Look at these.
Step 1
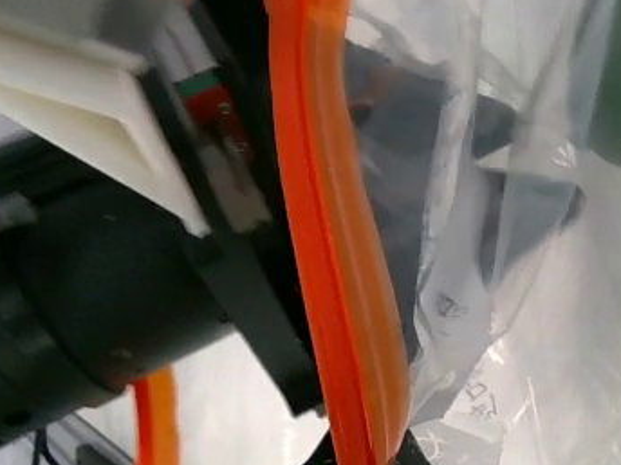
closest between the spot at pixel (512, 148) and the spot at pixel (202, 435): The spot at pixel (512, 148).
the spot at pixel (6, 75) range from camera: 110 mm.
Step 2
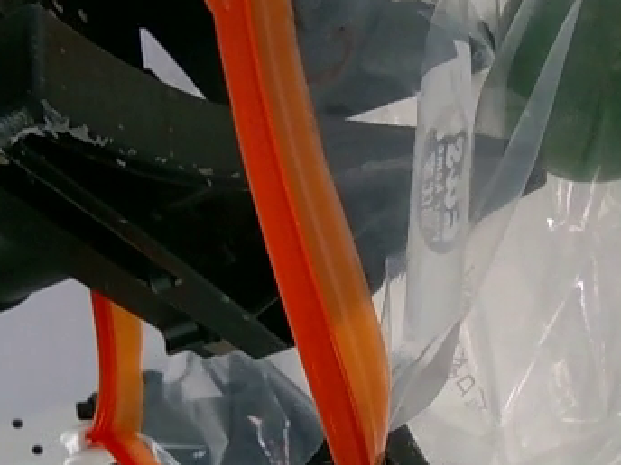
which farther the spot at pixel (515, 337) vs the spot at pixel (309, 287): The spot at pixel (515, 337).
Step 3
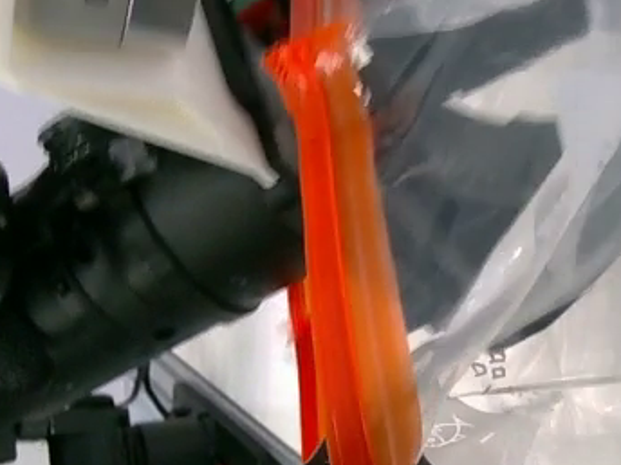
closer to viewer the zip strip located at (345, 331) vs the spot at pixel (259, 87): The zip strip located at (345, 331).
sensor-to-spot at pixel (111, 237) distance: 167 mm.
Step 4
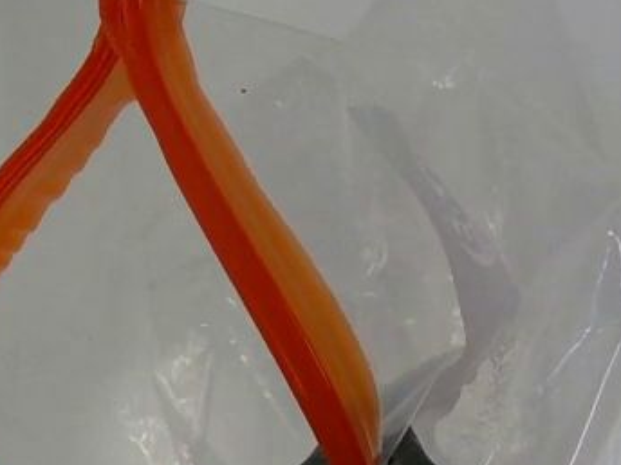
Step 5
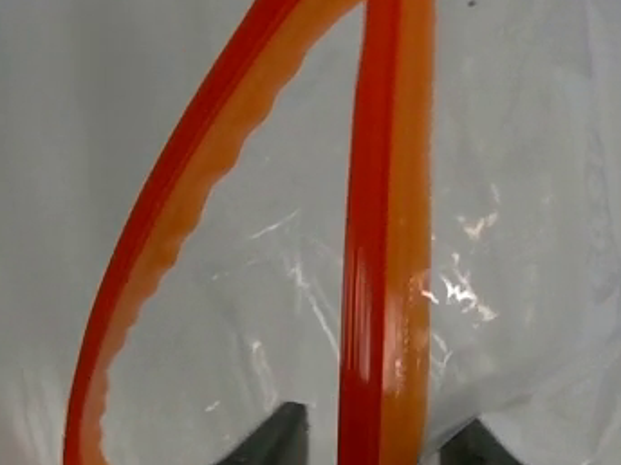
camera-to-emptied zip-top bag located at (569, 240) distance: 330 mm.
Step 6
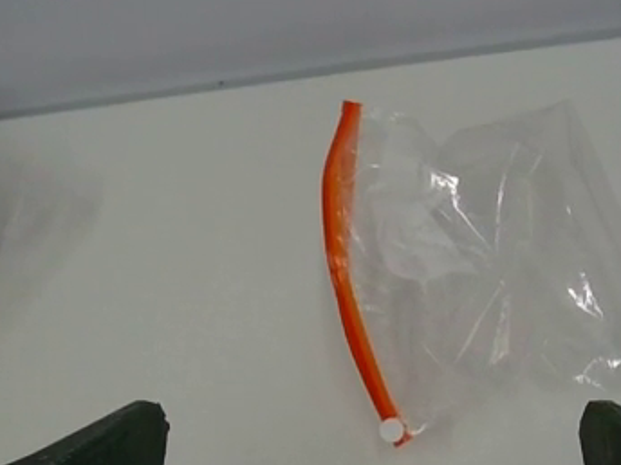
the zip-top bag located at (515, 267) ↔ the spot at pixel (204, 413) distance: 271 mm.
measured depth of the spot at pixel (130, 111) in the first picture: 121 mm.
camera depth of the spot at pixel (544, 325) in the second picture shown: 261 mm.
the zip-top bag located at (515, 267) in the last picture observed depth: 556 mm.
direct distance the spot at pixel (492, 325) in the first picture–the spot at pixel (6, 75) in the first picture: 203 mm.
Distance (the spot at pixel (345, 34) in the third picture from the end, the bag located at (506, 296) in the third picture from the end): 163 mm.
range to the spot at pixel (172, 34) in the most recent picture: 767 mm.
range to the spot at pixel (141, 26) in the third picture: 112 mm.
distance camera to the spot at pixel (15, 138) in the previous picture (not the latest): 185 mm.
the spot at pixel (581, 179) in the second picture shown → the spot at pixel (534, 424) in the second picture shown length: 98 mm.
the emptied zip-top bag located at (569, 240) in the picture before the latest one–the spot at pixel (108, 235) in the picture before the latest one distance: 221 mm.
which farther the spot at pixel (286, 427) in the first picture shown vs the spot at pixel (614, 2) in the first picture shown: The spot at pixel (286, 427) in the first picture shown.
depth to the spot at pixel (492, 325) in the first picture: 268 mm.
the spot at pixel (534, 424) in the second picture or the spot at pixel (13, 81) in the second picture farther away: The spot at pixel (534, 424) in the second picture.
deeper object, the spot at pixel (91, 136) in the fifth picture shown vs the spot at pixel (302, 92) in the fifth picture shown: The spot at pixel (302, 92) in the fifth picture shown.
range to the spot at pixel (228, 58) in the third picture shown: 135 mm.
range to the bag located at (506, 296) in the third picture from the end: 278 mm.
